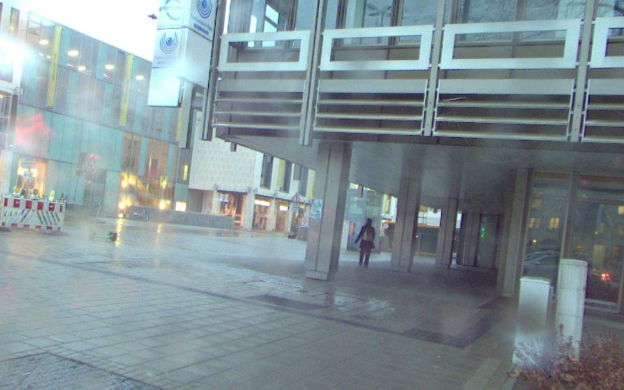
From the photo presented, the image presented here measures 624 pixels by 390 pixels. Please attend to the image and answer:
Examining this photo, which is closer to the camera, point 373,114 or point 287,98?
point 373,114

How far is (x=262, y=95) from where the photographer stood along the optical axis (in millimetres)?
14695

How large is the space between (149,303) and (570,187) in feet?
34.9

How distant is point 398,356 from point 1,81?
52.1 meters

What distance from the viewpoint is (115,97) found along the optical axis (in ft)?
218

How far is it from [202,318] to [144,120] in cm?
6624

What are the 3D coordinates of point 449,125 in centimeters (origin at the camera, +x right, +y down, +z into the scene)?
(275, -134, 1295)

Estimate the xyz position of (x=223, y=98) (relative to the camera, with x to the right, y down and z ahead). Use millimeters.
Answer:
(-2085, -2160, 14313)

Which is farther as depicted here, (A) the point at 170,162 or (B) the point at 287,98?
(A) the point at 170,162

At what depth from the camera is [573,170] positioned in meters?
15.0

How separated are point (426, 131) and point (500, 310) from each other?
3.75 m

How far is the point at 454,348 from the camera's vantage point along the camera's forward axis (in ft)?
26.8

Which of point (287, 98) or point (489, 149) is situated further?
point (287, 98)

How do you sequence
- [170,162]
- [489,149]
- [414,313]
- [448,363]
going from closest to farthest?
[448,363] → [414,313] → [489,149] → [170,162]

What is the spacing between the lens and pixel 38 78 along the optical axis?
187 feet

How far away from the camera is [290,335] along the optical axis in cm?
748

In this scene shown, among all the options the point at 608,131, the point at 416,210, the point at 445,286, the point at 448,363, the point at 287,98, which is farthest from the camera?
the point at 416,210

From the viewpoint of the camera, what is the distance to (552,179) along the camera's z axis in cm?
1535

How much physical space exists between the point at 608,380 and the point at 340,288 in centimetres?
714

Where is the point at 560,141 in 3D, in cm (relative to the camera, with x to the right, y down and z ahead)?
(424, -87, 1117)

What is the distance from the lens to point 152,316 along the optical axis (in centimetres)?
739

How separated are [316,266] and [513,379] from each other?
766cm

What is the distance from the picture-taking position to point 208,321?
298 inches
